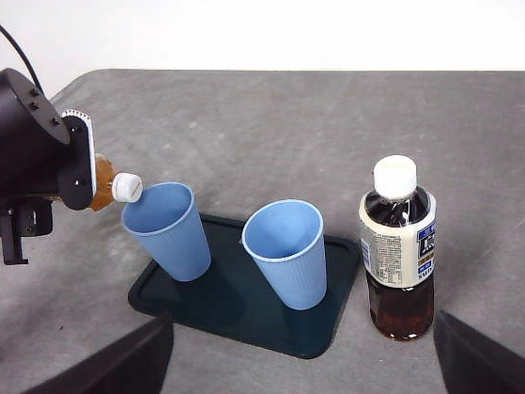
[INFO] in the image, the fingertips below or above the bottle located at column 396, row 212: below
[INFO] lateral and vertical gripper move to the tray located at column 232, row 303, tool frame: left: 3in, down: 8in
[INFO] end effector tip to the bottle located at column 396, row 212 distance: 8in
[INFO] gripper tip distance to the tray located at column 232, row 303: 15in
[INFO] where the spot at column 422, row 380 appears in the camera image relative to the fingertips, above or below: below
